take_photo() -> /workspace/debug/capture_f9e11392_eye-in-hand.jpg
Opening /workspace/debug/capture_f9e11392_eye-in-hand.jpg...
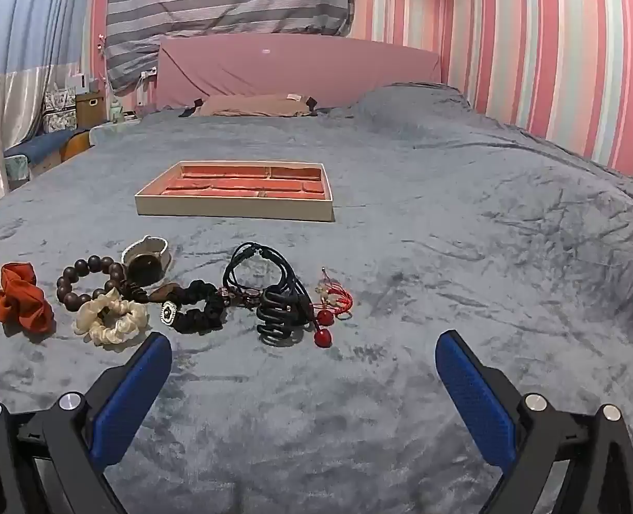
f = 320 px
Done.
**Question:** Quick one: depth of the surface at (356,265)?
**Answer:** ~40.2 cm

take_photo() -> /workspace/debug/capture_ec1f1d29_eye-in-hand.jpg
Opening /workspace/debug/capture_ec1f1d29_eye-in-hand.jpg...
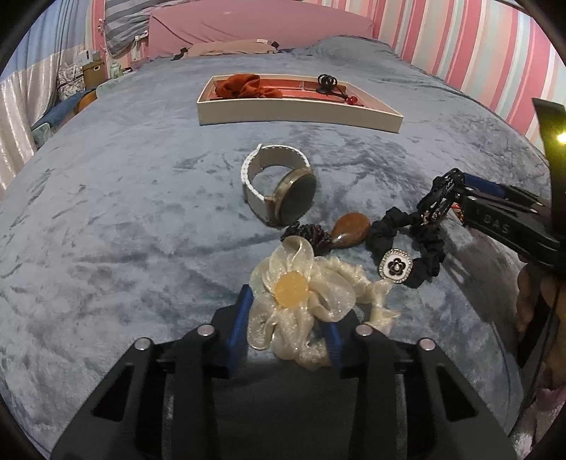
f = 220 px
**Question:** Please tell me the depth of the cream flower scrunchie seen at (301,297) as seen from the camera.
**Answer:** ~10.0 cm

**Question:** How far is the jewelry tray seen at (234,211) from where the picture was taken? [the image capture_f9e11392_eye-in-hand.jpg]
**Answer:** ~48.6 cm

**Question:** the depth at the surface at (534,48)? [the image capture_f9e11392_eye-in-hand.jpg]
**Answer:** ~100.8 cm

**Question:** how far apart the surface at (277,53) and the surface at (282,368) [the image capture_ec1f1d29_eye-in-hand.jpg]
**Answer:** ~168.5 cm

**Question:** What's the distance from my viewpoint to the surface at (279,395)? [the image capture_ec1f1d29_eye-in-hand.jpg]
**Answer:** ~8.5 cm

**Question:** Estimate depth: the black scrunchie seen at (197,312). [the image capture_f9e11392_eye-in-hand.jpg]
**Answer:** ~27.6 cm

